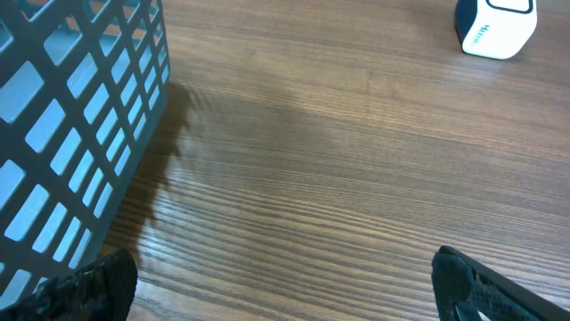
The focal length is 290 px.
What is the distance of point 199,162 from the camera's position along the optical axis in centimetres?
30.0

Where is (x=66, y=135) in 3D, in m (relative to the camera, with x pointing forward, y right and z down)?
(0.155, -0.119, -0.014)

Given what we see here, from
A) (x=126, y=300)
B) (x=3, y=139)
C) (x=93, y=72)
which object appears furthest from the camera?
(x=93, y=72)

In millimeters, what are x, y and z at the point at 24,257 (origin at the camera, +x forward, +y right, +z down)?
(145, -133, 49)

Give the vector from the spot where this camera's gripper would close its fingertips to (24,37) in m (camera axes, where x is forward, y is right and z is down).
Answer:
(0.024, -0.108, -0.085)

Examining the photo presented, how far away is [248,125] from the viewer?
1.093 feet

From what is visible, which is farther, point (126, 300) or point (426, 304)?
point (426, 304)

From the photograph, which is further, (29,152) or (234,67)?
(234,67)

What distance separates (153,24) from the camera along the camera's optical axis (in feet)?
0.786

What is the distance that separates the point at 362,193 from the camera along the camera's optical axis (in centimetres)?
30.1

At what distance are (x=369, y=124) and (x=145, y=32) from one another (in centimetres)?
25.4

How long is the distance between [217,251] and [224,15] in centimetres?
36.1

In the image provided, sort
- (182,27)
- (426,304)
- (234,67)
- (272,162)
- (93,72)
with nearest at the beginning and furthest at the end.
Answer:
(93,72)
(426,304)
(272,162)
(234,67)
(182,27)

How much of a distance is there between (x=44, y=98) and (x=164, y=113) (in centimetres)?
19.7

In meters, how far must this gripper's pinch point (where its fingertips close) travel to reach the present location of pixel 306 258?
0.173

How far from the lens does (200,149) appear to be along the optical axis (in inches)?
12.16

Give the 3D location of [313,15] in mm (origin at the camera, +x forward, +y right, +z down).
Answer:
(471, 45, -238)

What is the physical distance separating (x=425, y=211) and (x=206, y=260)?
0.220m

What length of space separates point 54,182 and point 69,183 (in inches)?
1.23

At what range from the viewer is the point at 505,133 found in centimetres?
37.1

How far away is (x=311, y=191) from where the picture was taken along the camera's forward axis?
29.6cm

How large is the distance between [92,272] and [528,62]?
620 mm

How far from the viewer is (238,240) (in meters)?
0.261

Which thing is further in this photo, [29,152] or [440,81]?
[440,81]

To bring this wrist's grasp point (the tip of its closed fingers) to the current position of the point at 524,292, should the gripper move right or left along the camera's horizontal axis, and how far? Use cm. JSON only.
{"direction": "right", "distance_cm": 5.7}

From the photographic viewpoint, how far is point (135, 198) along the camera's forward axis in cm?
27.1

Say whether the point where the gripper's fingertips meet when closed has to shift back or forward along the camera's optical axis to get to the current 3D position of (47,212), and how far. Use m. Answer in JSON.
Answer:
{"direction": "forward", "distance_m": 0.060}
